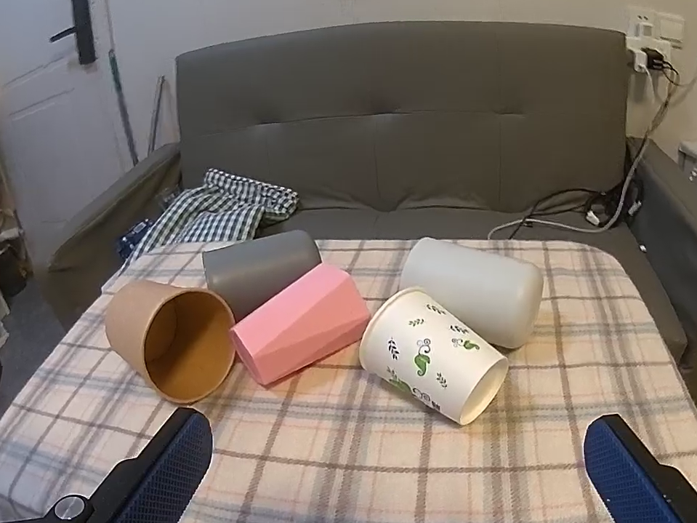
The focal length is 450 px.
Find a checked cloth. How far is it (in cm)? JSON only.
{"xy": [346, 509], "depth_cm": 23.9}
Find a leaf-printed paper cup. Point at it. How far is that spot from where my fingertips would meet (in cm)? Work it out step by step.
Where the fingertips would meet: pixel (404, 408), depth ~ 12.9 cm
Leaf-printed paper cup: pixel (414, 345), depth ~ 27.7 cm
Ahead = object depth - fingertip depth = 27.7 - 12.9 = 14.8 cm
Right of the fingertips ~ 0.8 cm
Down from the fingertips ~ 0.1 cm
Distance = sqrt(ahead**2 + right**2 + down**2) = sqrt(14.8**2 + 0.8**2 + 0.1**2) = 14.8 cm
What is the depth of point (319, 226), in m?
1.01
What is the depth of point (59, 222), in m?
1.46
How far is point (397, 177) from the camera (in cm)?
105.0
